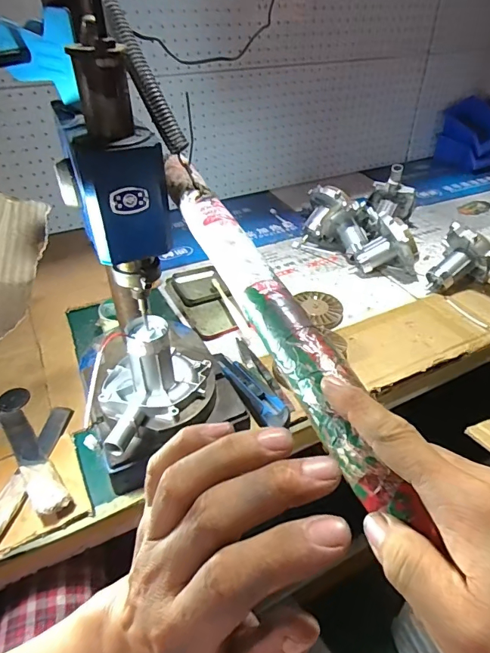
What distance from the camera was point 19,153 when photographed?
3.330 feet

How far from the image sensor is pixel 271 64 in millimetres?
1028

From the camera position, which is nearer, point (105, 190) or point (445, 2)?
point (105, 190)

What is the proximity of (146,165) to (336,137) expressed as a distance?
1.038 meters

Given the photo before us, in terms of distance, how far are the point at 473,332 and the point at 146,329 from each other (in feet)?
1.791

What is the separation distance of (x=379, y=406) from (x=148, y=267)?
0.947 feet

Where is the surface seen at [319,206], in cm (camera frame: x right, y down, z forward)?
(17.8, -28.7, 101.0)

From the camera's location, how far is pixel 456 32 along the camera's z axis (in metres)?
1.182

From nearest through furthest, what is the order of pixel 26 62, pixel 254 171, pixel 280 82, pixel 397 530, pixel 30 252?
1. pixel 397 530
2. pixel 30 252
3. pixel 26 62
4. pixel 280 82
5. pixel 254 171

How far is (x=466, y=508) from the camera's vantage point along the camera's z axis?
166 mm

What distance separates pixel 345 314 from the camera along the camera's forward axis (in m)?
0.763

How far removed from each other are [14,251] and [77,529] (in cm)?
33.0

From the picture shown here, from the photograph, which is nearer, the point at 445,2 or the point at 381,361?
the point at 381,361

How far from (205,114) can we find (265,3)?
0.848 ft

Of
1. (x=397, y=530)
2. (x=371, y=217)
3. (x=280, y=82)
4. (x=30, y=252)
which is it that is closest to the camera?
(x=397, y=530)

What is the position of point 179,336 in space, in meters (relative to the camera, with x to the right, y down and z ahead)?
(-0.100, 0.014, 0.660)

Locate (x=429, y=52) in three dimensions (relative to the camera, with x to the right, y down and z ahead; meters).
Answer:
(0.524, -0.778, 1.192)

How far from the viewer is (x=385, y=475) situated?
0.208m

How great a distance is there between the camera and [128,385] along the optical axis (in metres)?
0.537

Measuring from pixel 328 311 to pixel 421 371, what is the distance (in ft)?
0.611

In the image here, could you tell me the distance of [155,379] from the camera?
510 millimetres

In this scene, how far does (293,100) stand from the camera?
1114 millimetres
